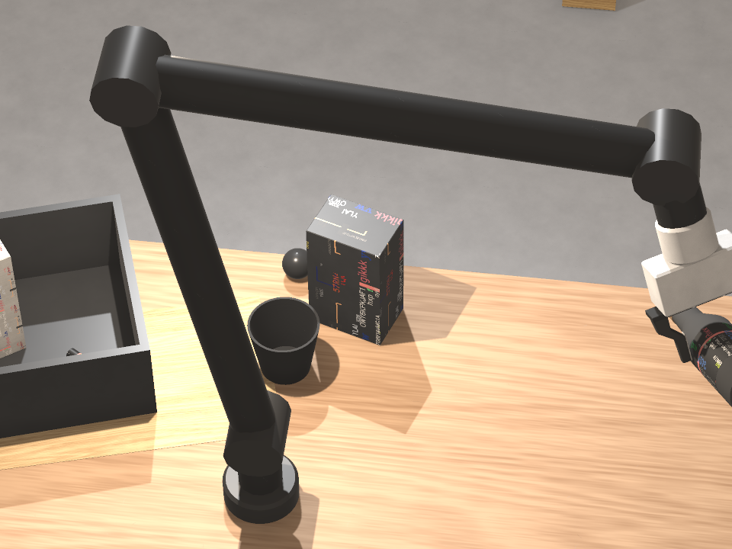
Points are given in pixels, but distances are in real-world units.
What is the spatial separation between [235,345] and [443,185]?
1768mm

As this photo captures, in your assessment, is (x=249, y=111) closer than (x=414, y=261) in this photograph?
Yes

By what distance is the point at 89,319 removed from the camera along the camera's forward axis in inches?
125.60

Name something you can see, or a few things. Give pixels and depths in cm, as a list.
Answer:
- box (355, 268): 307.4 cm
- ball (295, 263): 320.8 cm

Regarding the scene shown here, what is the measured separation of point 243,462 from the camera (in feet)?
9.527

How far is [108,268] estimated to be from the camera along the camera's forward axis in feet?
10.653

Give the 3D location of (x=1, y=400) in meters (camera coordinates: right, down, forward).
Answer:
(-0.436, 0.151, 3.017)

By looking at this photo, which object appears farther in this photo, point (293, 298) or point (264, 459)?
point (293, 298)

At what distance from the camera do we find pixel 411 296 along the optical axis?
321.5 centimetres

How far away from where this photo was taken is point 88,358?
2996 mm

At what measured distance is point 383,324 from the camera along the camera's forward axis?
3.146 metres

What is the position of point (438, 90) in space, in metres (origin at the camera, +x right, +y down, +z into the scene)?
(0.134, -0.340, 4.666)

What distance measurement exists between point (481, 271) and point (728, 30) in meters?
0.771

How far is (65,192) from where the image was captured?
14.772 feet

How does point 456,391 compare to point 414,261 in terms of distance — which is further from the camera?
point 414,261

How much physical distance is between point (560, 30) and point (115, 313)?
5.870 ft

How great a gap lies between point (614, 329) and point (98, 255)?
26.13 inches

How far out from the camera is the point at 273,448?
287.7 centimetres
